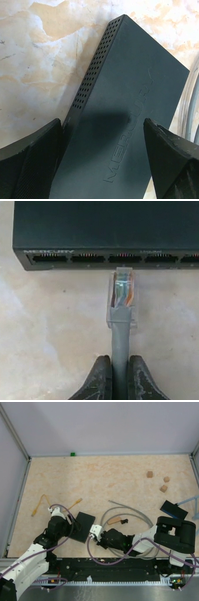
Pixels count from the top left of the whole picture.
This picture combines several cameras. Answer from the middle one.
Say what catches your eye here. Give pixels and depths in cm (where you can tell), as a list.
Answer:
- plug [122, 288]: 14.0 cm
- cable [120, 335]
- port [124, 258]: 15.2 cm

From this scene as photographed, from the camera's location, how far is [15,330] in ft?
0.514

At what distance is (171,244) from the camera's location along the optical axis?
0.458ft

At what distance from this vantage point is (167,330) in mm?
157

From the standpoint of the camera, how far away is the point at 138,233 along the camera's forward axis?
140 mm

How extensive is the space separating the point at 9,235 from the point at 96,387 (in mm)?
87

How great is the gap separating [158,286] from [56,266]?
0.044 metres

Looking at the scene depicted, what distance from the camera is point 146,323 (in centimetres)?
15.7

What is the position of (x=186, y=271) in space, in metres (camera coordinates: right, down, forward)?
(0.038, -0.013, 0.163)

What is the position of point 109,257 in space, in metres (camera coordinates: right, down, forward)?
(0.005, -0.017, 0.150)

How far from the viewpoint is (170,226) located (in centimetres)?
14.1

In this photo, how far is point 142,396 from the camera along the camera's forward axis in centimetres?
9.9

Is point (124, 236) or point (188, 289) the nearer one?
point (124, 236)

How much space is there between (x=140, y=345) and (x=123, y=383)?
4.5cm

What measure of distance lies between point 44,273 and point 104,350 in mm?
41

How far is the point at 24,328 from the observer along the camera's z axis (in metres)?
0.157
